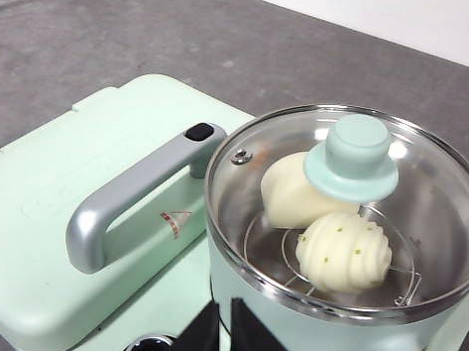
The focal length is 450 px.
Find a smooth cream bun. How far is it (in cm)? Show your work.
Location: (292, 193)
Opposite edges: (294, 154), (314, 221)
Apparent size = sqrt((314 - 294)**2 + (221 - 154)**2) = 70 px
Physical size ~ 4.7 cm
Distance = focal length * physical size / apparent size = 450 * 4.7 / 70 = 30.2 cm
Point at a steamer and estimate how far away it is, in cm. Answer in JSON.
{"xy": [295, 328], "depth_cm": 22.4}
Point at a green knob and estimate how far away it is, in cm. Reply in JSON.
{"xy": [351, 156], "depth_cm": 22.0}
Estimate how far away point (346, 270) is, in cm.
25.0
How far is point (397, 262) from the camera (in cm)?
28.6
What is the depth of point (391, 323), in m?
0.21
